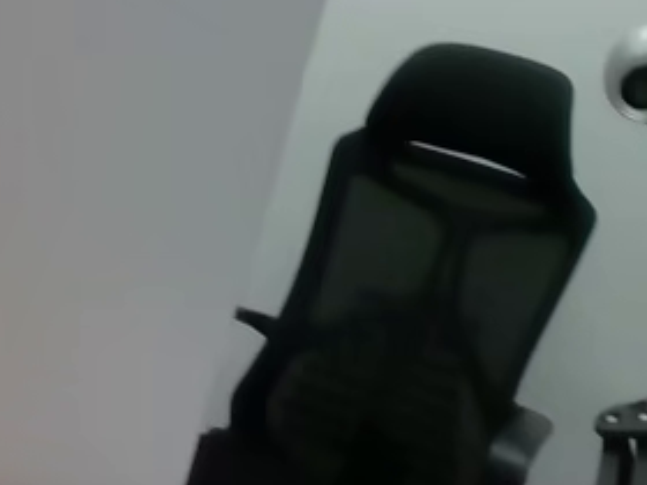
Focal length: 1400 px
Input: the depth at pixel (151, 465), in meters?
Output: roughly 0.867 m
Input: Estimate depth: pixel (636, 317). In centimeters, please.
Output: roughly 255.6 cm
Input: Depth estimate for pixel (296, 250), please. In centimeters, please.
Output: roughly 259.7 cm
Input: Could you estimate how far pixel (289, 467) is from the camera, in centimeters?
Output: roughly 242.7 cm
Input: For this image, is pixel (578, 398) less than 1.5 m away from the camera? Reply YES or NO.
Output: NO
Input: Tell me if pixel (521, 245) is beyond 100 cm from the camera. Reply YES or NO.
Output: YES
